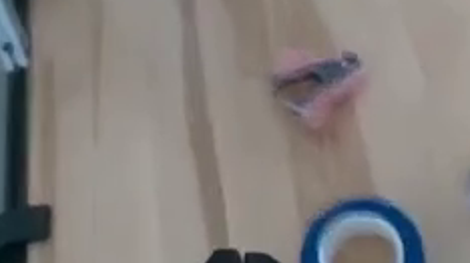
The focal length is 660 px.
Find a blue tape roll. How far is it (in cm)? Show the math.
Pixel: (366, 215)
Endpoints: (302, 259), (424, 259)
Apparent span = 424 - 302 = 122 px
Real span ~ 6.1 cm
Distance = focal length * real span / apparent span = 660 * 6.1 / 122 = 33.0 cm
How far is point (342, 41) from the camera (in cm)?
42.5
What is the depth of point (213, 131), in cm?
43.2
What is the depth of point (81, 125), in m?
0.479
